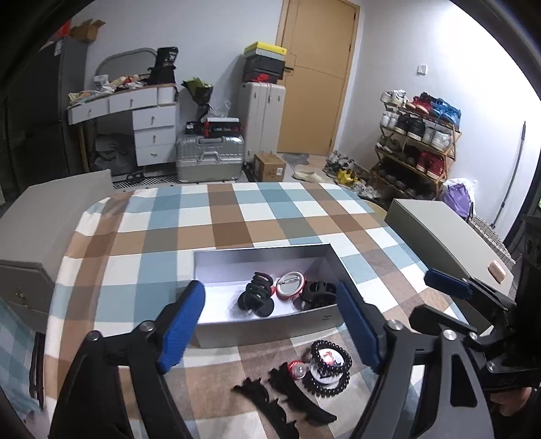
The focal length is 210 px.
* **grey box in frame:** yes
* **point (134, 159) camera depth:** 1.390m
* **point (384, 159) depth estimate:** 1.564m
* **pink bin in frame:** no
